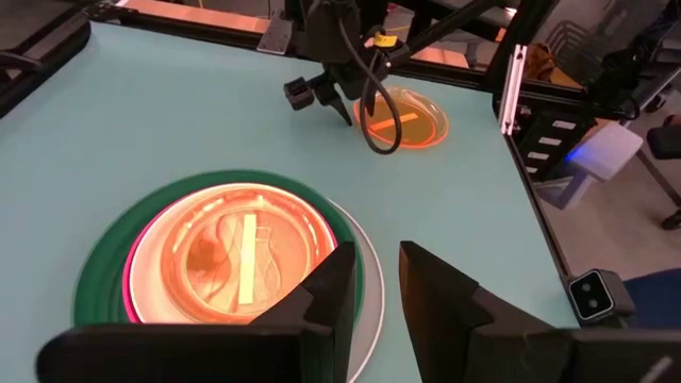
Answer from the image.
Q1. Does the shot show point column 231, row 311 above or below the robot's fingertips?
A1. Below.

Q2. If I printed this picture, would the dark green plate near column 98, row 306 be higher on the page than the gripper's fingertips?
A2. No.

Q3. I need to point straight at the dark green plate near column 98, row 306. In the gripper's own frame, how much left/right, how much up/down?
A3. Left: 8.3 inches; down: 5.0 inches.

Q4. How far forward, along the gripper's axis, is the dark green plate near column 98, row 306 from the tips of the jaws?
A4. 5.3 inches.

